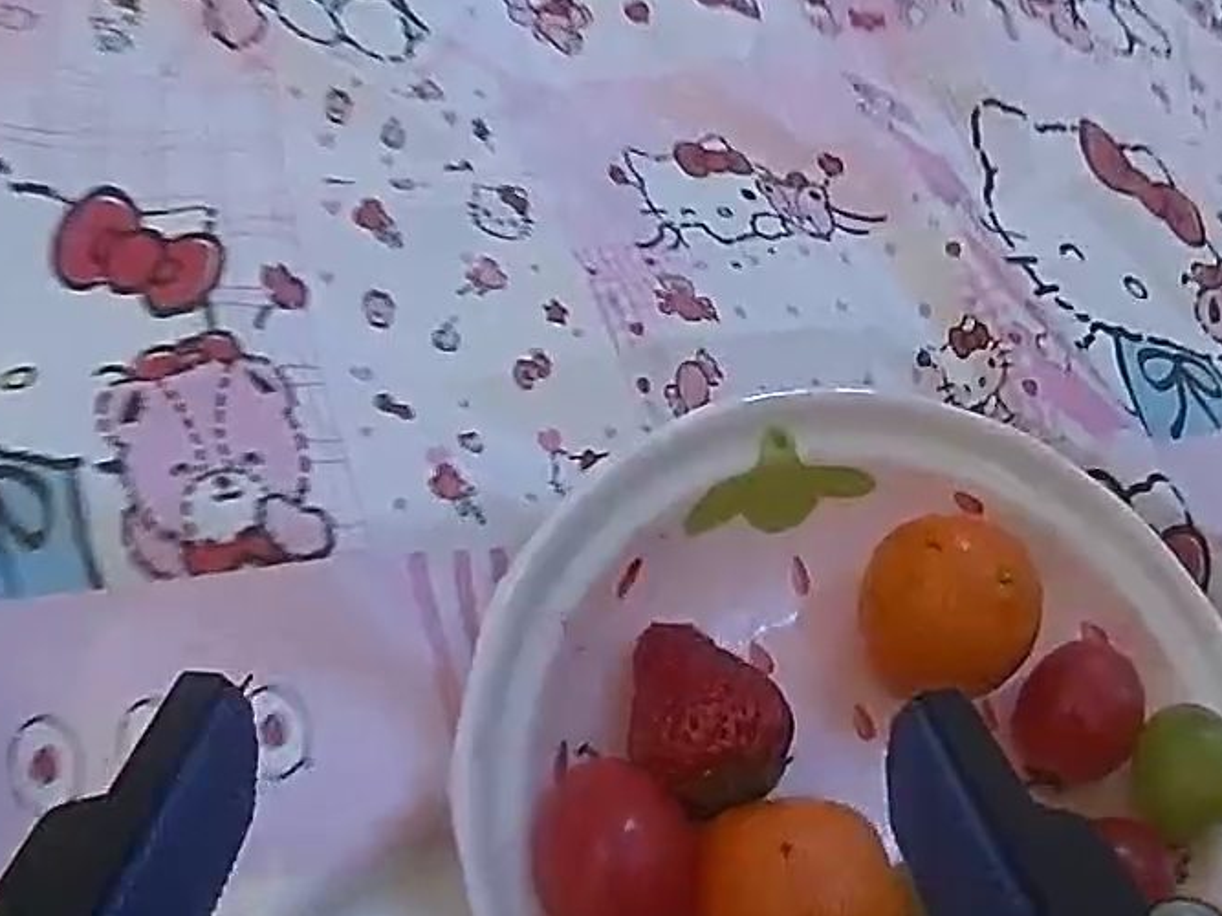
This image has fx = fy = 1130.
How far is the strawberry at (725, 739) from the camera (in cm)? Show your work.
True span ≈ 3.5 cm
Edge pixels: (631, 682), (780, 772)
Span in the image = √((780 − 631)² + (772 − 682)²) = 174 px
Distance from the camera = focal length × true span ÷ span in the image = 1130 × 3.5 ÷ 174 = 22.7 cm
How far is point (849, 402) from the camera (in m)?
0.267
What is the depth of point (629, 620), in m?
0.238
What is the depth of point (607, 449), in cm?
25.6
